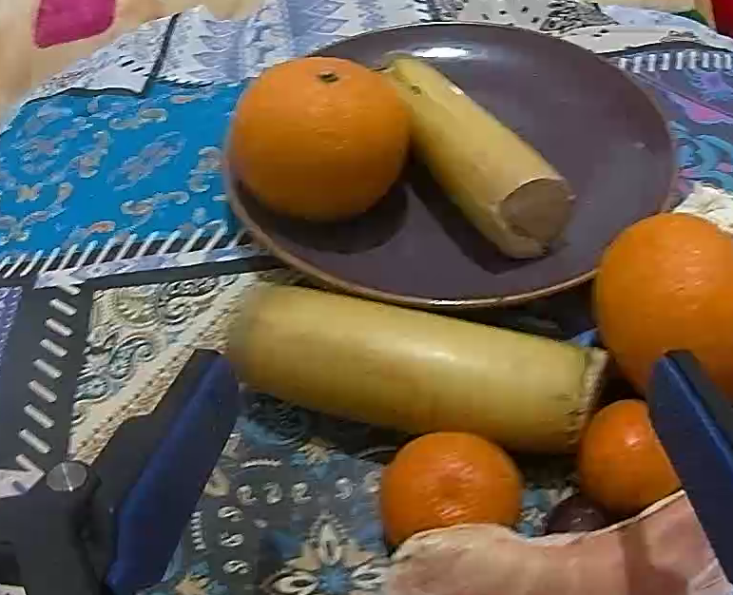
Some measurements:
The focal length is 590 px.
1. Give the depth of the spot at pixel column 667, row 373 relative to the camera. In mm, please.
100 mm.
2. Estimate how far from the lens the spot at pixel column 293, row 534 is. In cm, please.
16.1 cm.
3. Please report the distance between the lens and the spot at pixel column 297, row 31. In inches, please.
16.8 in.
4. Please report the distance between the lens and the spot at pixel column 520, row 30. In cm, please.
28.8 cm.
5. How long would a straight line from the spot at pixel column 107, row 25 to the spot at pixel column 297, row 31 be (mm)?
187 mm.
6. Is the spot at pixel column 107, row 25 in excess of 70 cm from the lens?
No.
